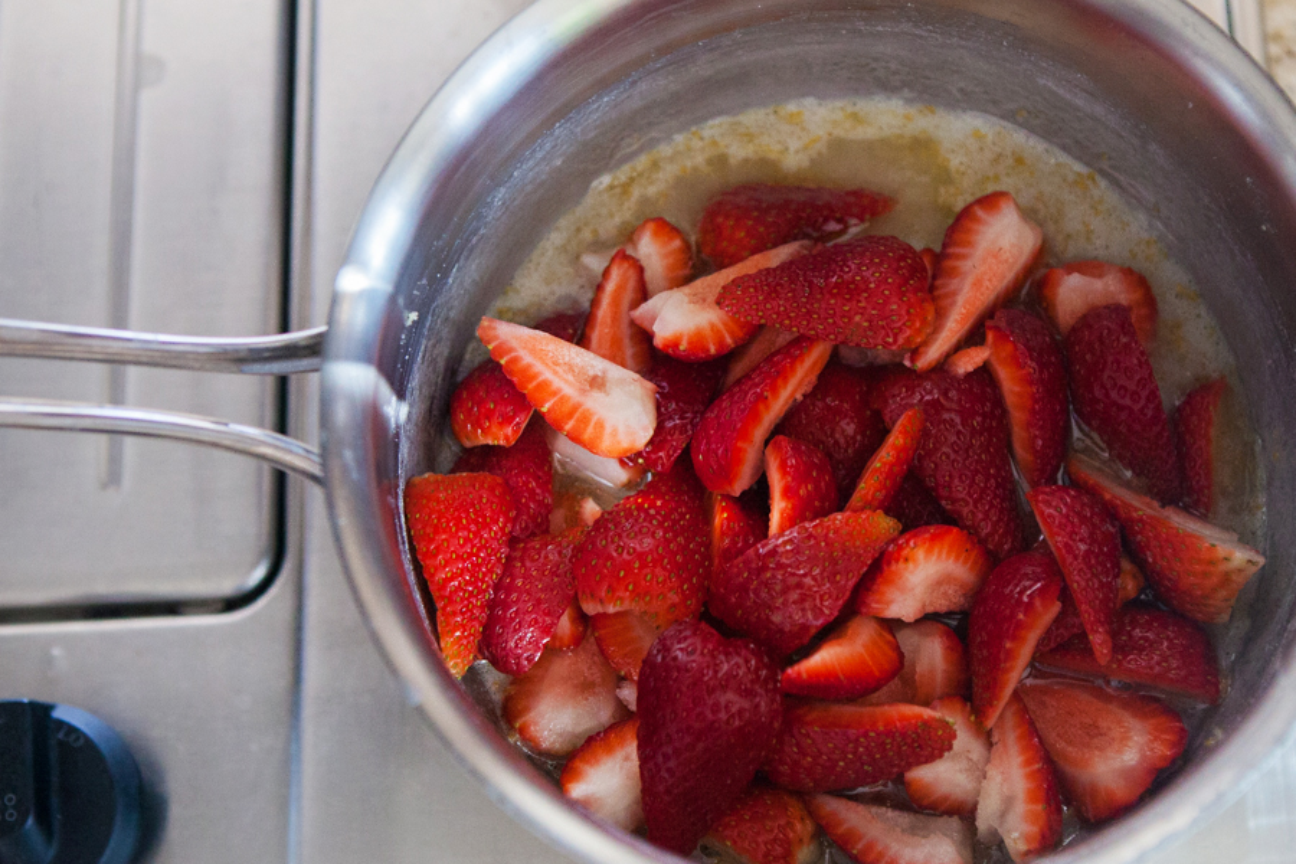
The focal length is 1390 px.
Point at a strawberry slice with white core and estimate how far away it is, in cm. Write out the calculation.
Location: (575, 389)
Edge pixels: (478, 326), (650, 438)
Size in the image = sqrt((650 - 478)^2 + (438 - 326)^2) = 205 px
True size: about 4.1 cm
Distance from the camera = focal length * true size / size in the image = 1390 * 4.1 / 205 = 27.8 cm
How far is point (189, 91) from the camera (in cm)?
32.1
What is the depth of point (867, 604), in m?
0.277
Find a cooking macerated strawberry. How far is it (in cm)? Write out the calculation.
Location: (702, 727)
Edge pixels: (678, 851), (719, 635)
Size in the image = sqrt((719 - 678)^2 + (851 - 635)^2) = 220 px
True size: about 4.1 cm
Distance from the camera = focal length * true size / size in the image = 1390 * 4.1 / 220 = 25.9 cm
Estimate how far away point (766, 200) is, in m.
0.299
